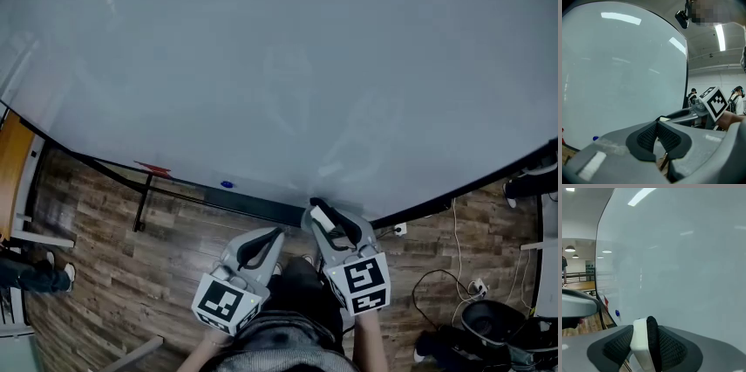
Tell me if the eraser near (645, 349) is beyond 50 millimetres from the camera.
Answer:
Yes
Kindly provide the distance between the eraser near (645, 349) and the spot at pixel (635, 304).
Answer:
125 millimetres
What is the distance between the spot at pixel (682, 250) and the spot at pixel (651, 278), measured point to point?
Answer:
73 millimetres
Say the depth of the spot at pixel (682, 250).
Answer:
106 millimetres
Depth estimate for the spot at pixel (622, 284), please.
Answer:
243 millimetres
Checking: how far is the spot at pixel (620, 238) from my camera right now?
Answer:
239 millimetres
